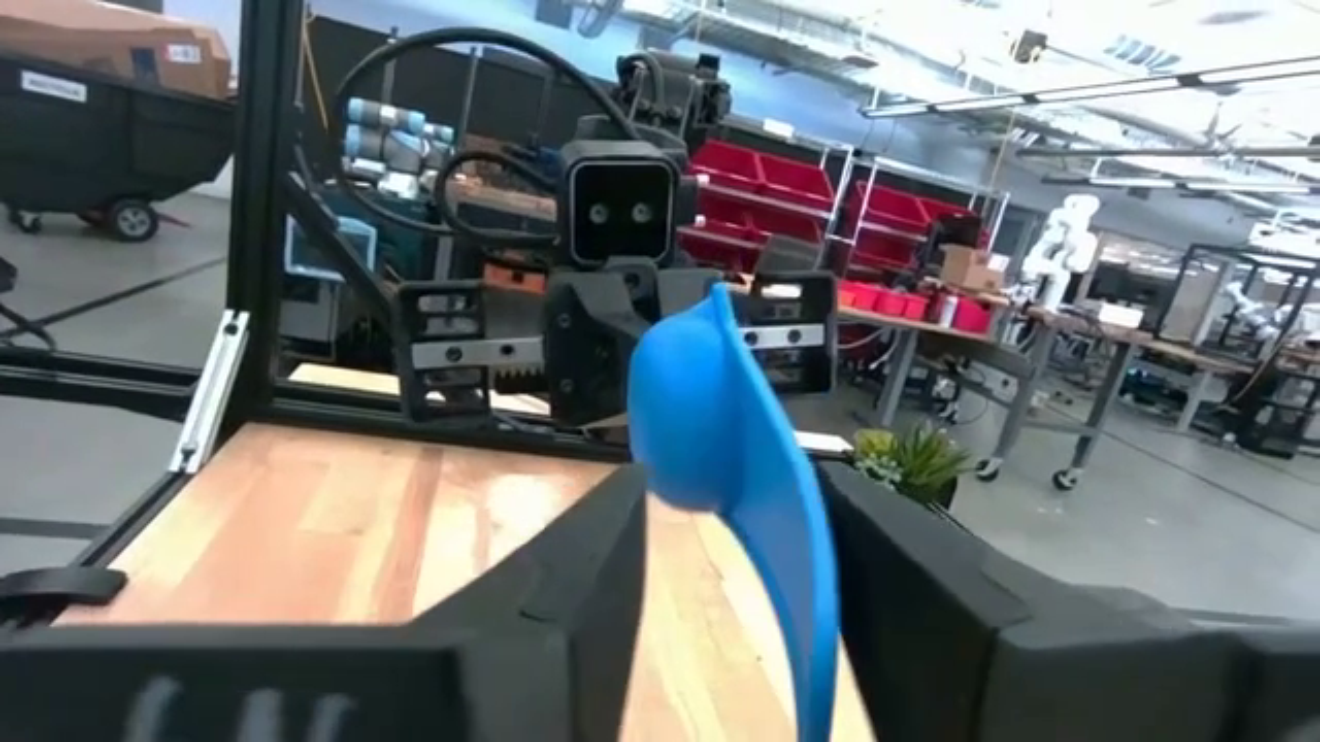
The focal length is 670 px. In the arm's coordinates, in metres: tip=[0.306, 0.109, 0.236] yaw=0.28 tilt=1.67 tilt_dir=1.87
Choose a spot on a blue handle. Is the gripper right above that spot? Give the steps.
Blue handle: pixel (716, 450)
Going straight down, the gripper lands at: (730, 487)
Gap right in the picture ≈ -0.003 m
Gap up in the picture ≈ 0.004 m
Picture right, in the arm's axes = (cos(yaw), sin(yaw)) = (cos(0.28), sin(0.28)) = (0.961, 0.276)
Picture up, in the arm's axes = (-sin(yaw), cos(yaw)) = (-0.276, 0.961)
Move = gap right × picture right + gap up × picture up = -0.003 × (0.961, 0.276) + 0.004 × (-0.276, 0.961) = (-0.004, 0.003) m
Target = tip + move = (0.306, 0.109) + (-0.004, 0.003) = (0.302, 0.112) m
Length of the move = √((-0.004)² + 0.003²) = 0.005 m
Lined up (within 0.02 m)? 0.005 < 0.02, so yes
